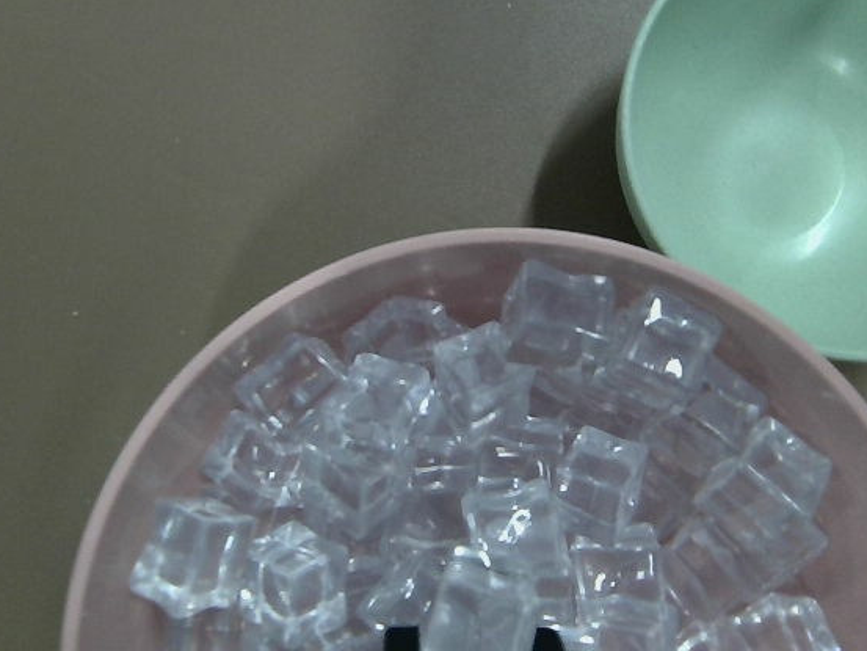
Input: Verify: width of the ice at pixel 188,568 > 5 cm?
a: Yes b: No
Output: b: No
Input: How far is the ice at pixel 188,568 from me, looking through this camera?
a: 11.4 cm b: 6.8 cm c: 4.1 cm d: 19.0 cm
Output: d: 19.0 cm
